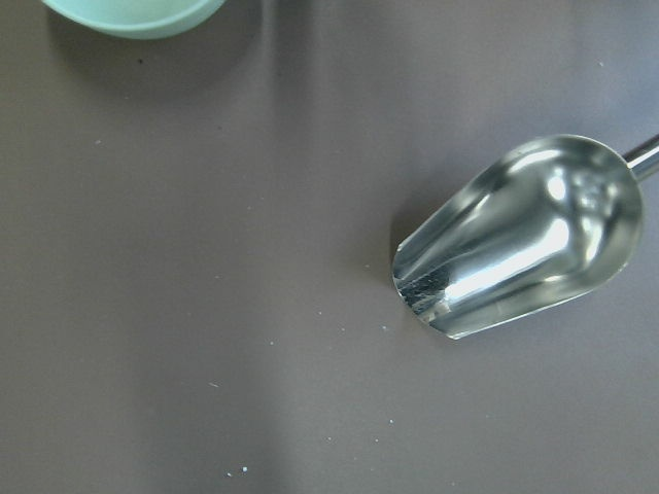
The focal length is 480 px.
As far as I can tell, the spot at pixel (589,97) is 31 cm from the camera.
The spot at pixel (249,334) lies at roughly 31 cm from the camera.
The distance from the spot at pixel (582,96) to the spot at pixel (333,63) is 17 cm.
From where the picture was taken, the spot at pixel (333,63) is about 31 cm away.
